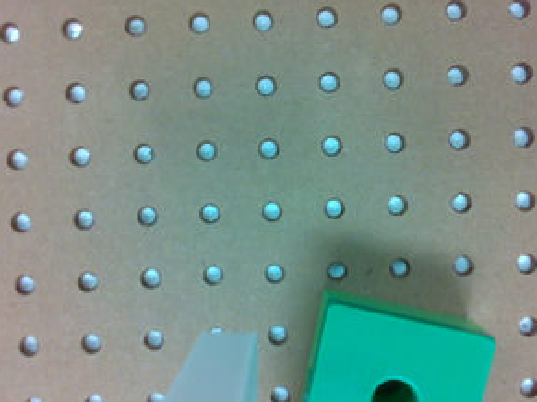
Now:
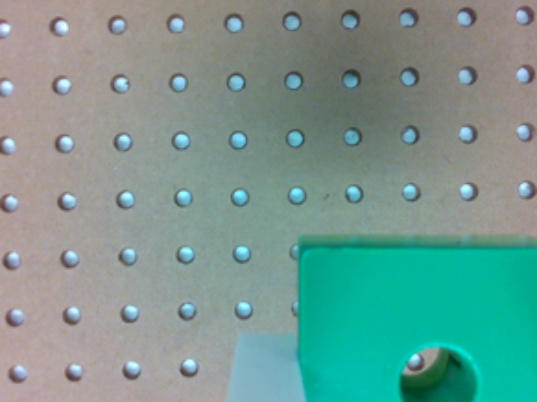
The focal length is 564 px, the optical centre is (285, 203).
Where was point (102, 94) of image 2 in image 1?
[124, 166]
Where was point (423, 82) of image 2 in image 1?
[474, 144]
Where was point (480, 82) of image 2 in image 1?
out of view
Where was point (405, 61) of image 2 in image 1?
[454, 123]
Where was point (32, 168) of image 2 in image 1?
[49, 247]
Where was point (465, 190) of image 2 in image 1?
[523, 262]
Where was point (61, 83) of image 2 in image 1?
[79, 154]
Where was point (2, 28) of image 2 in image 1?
[14, 95]
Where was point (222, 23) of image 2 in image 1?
[253, 85]
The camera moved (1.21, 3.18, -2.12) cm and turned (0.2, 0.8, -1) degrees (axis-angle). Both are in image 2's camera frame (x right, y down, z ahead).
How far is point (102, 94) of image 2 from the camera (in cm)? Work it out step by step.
In image 1: (124, 166)
Lens distortion: small
With the camera's turn undone = (124, 166) rotated by (-0.2, -0.8, 1) degrees = (116, 165)
Shift in y = 165 - 94 = 71 px
Pixels from centre = 165 - 203 = -38 px
Depth = (focal length * move down - pixels from centre * move ahead) / shift = (564 * 3.18 - (-38) * (-2.12)) / 71 = (1793.52 - 80.56) / 71 = 1712.96 / 71 = 24.1 cm
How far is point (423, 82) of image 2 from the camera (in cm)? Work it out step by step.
In image 1: (474, 144)
Lens distortion: small
With the camera's turn undone = (474, 144) rotated by (-0.2, -0.8, 1) degrees = (466, 149)
Shift in y = 149 - 82 = 67 px
Pixels from centre = 149 - 203 = -54 px
Depth = (focal length * move down - pixels from centre * move ahead) / shift = (564 * 3.18 - (-54) * (-2.12)) / 67 = (1793.52 - 114.48) / 67 = 1679.04 / 67 = 25.1 cm
